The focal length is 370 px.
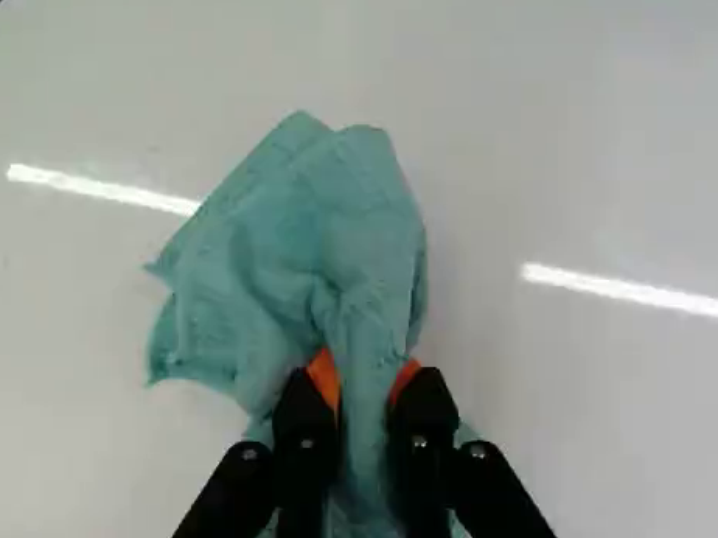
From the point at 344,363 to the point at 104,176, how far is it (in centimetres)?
21.6

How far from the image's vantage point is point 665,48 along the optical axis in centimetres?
26.9

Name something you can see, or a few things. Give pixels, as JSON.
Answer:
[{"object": "towel", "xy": [300, 257]}]

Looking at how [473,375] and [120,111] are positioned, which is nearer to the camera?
[473,375]

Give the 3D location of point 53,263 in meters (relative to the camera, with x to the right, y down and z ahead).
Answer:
(-0.185, -0.003, 0.224)

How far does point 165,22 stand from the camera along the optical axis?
0.924 ft

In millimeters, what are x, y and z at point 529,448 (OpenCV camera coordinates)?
(89, 94, 187)

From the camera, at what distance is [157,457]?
0.188m

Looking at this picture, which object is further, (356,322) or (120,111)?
(120,111)

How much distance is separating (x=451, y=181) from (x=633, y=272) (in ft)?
0.394

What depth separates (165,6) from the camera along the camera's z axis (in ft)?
0.940

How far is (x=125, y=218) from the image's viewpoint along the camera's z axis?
0.762 feet

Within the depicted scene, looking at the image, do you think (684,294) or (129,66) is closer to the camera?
(684,294)

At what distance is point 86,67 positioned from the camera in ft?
0.886

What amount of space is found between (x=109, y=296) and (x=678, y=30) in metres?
0.429

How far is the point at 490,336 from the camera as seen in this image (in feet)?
0.675

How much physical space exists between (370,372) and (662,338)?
7.35 inches

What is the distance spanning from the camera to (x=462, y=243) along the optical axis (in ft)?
0.735
